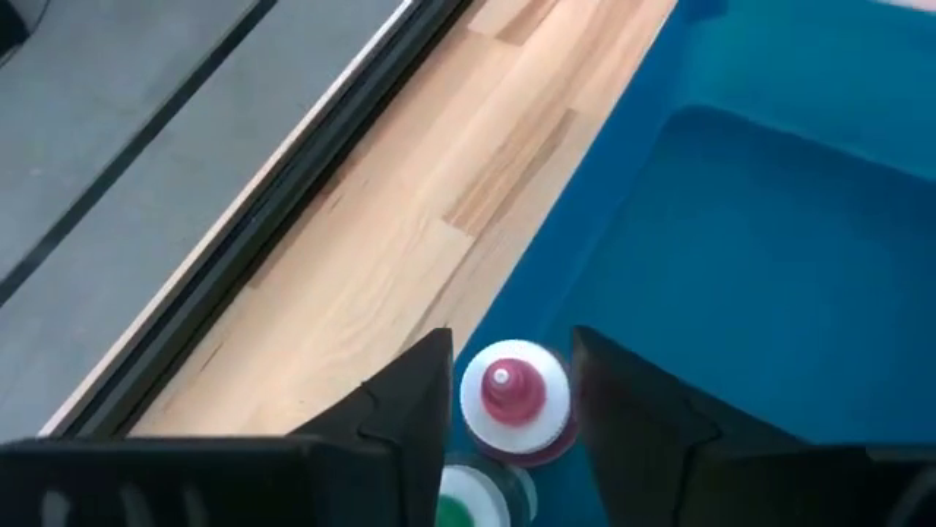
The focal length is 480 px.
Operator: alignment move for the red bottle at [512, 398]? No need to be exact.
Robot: 1mm to the left and 10mm down.
